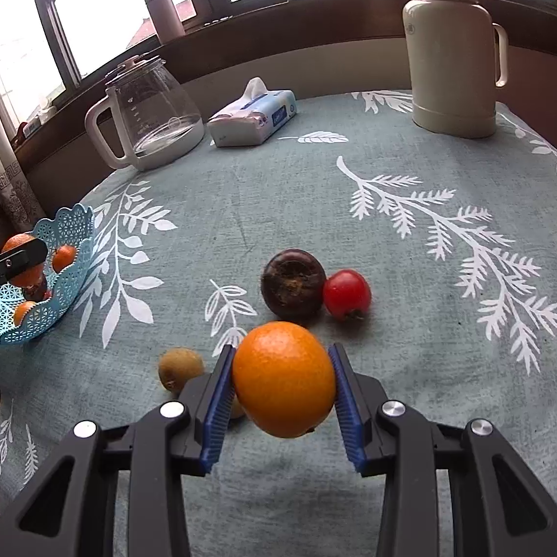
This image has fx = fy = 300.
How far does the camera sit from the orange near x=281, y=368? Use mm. 93 mm.
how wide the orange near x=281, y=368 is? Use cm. About 3 cm, judging by the image.
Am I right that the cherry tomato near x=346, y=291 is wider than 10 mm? yes
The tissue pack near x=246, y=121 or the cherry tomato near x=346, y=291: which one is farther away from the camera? The farther one is the tissue pack.
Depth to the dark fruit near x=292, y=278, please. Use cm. The depth is 18 cm.
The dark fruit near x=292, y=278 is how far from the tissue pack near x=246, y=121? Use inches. roughly 12 in
